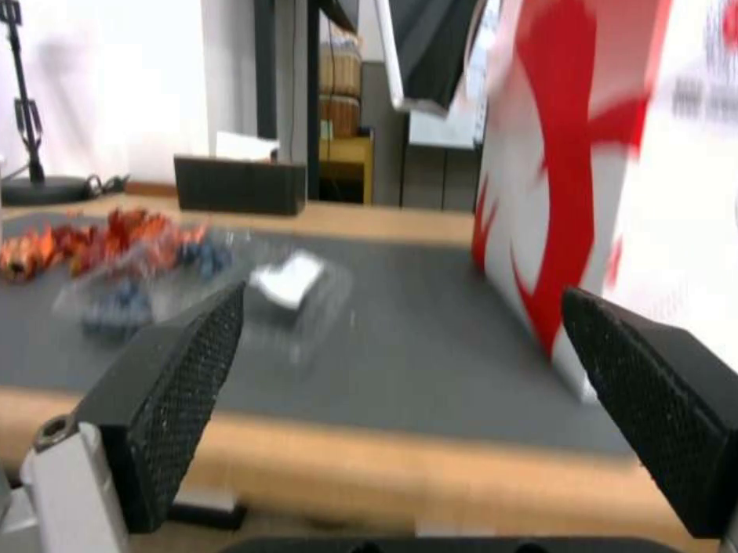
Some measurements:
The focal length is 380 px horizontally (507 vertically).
(1) Depth to the surface at (x=697, y=465), please.
Solution: 0.072 m.
(2) Does the surface at (x=488, y=381) lie beyond 0.63 m of the camera? (Y/N)
Solution: N.
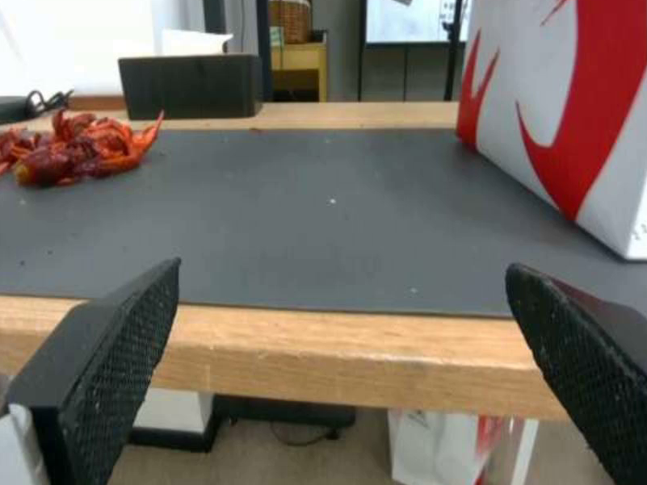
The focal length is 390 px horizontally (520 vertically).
(3) Depth to the surface at (x=121, y=432), please.
Solution: 0.083 m.
(4) Does the surface at (x=333, y=366) lie beyond 0.09 m of the camera? (Y/N)
Solution: Y.
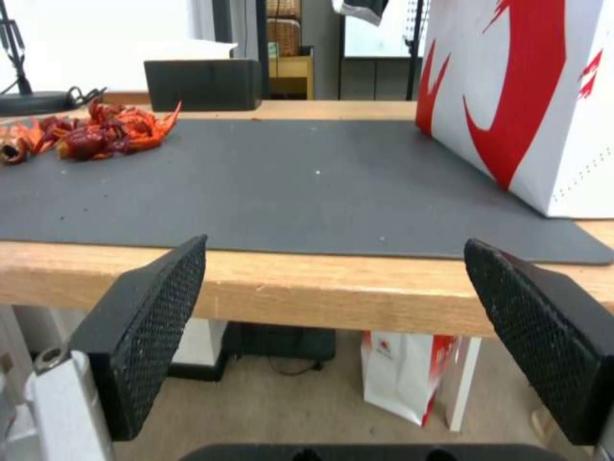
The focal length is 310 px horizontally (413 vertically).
(5) Depth to the surface at (x=319, y=177), please.
Solution: 0.315 m.
(6) Does the surface at (x=580, y=327) lie beyond 0.033 m of the camera? (Y/N)
Solution: Y.
